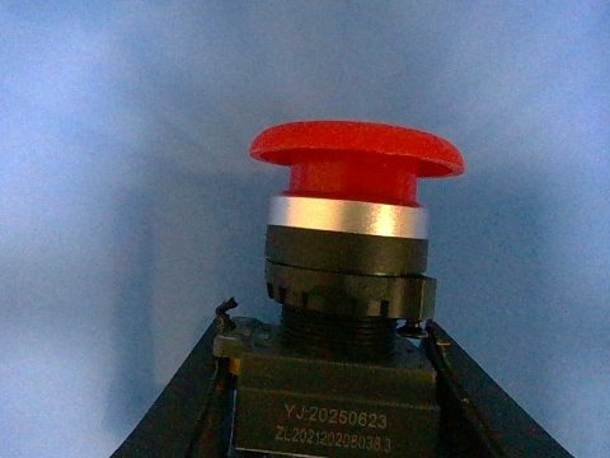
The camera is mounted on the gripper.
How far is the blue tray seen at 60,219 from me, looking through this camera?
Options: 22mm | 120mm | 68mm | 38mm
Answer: 120mm
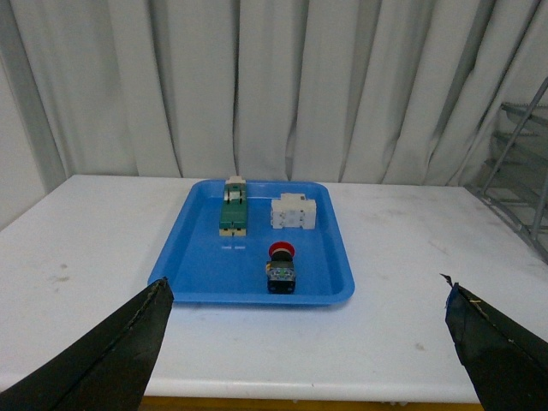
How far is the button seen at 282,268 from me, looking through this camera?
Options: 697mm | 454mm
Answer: 454mm
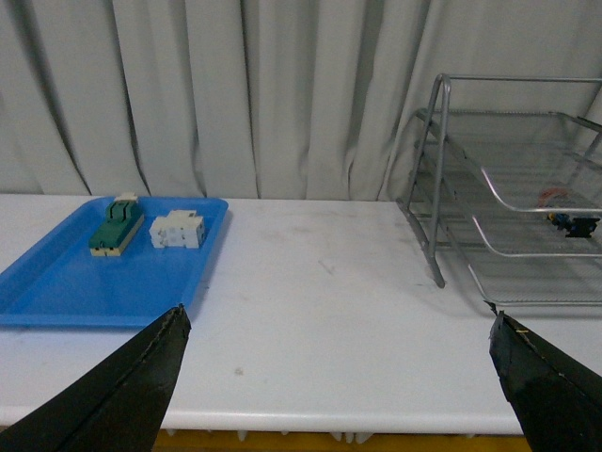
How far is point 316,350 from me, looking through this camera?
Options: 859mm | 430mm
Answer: 430mm
